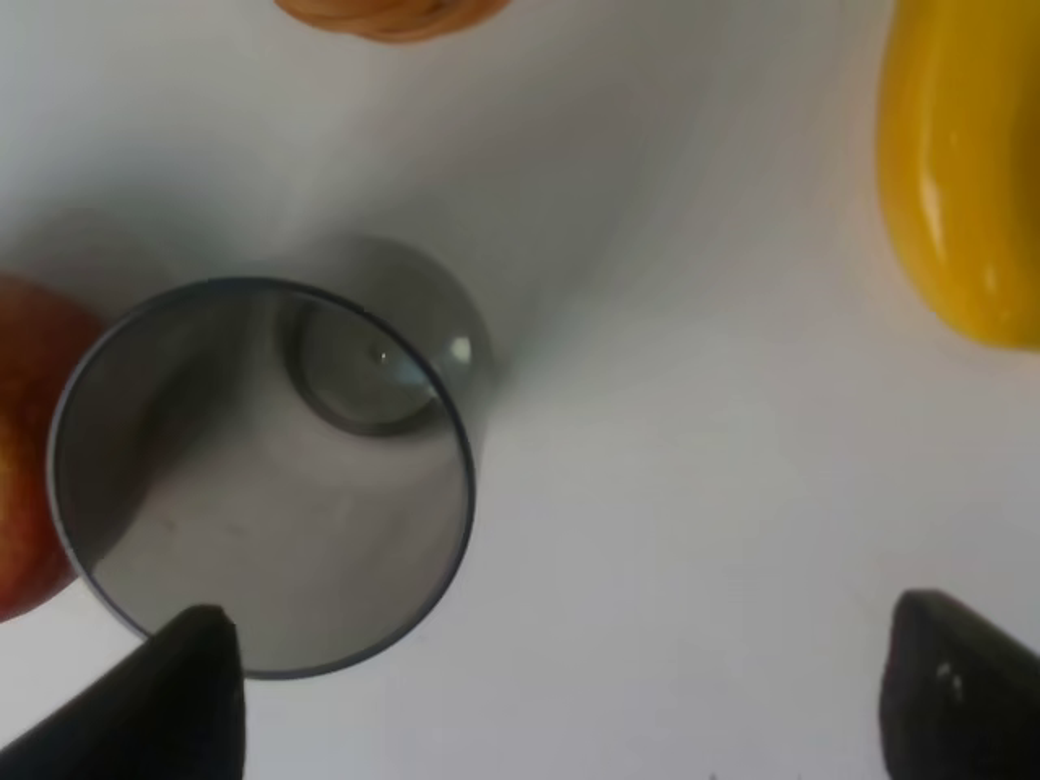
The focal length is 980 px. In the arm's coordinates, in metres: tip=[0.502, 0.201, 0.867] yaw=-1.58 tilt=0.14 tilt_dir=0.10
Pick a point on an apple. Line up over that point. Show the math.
Apple: pixel (25, 457)
Spot straight below the gripper: (548, 379)
Gap right in the picture ~ -0.100 m
Gap up in the picture ~ 0.001 m
Picture right, in the arm's axes = (cos(yaw), sin(yaw)) = (cos(-1.58), sin(-1.58)) = (-0.009, -1.000)
Picture up, in the arm's axes = (-sin(yaw), cos(yaw)) = (1.000, -0.009)
Move = gap right * picture right + gap up * picture up = -0.100 * (-0.009, -1.000) + 0.001 * (1.000, -0.009) = (0.002, 0.100) m
Goal = tip + move = (0.502, 0.201) + (0.002, 0.100) = (0.504, 0.301) m
Length of the move = sqrt(0.002**2 + 0.100**2) = 0.100 m
Lined up before moving (within 0.02 m)? 0.100 >= 0.02, so no
